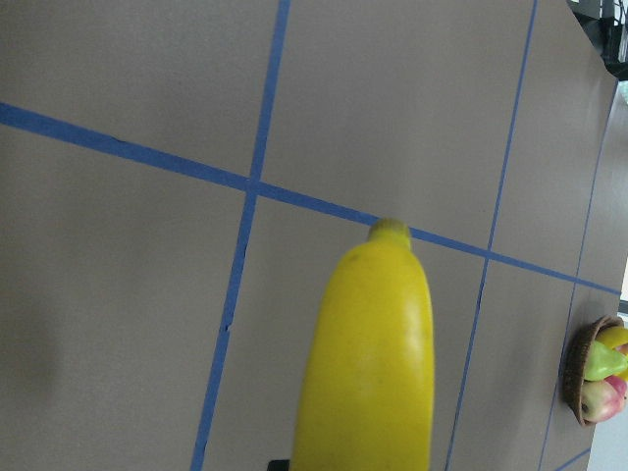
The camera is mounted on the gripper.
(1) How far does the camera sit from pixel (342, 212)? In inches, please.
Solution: It's 15.7 in away.
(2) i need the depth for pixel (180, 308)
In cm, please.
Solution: Somewhere near 30.2 cm.
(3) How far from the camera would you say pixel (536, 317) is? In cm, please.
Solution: Somewhere near 75.9 cm.
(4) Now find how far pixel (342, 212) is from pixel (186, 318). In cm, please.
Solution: approx 16.3 cm
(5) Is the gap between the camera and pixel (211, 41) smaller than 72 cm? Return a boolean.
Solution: True
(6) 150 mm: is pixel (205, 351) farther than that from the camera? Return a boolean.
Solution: True
